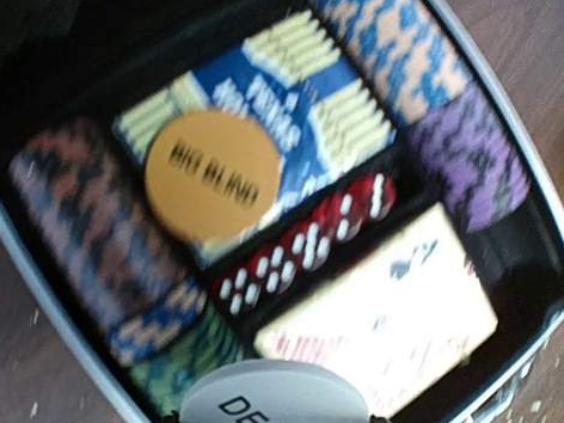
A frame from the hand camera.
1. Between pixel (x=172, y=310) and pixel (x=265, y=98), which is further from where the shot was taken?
pixel (x=265, y=98)
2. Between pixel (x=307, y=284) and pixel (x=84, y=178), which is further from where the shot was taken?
pixel (x=307, y=284)
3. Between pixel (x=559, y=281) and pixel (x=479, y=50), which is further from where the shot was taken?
pixel (x=479, y=50)
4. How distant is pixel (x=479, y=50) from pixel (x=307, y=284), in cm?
16.1
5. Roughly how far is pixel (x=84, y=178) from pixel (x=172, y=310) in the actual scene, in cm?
5.2
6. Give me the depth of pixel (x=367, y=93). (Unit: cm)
15.4
